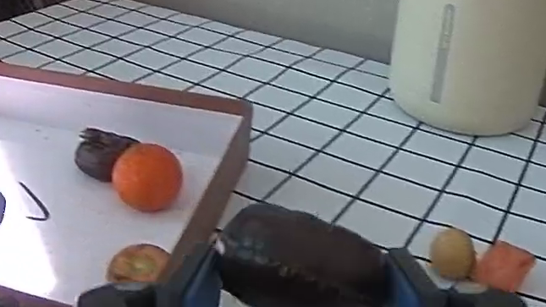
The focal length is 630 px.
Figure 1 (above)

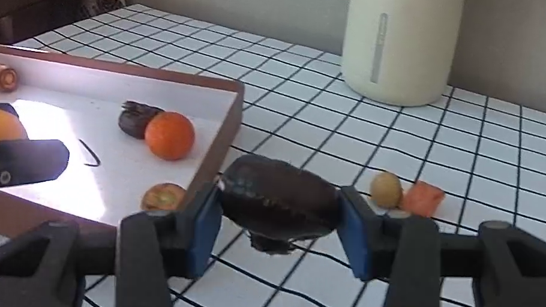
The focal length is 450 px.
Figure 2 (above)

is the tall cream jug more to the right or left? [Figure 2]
right
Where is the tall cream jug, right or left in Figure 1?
right
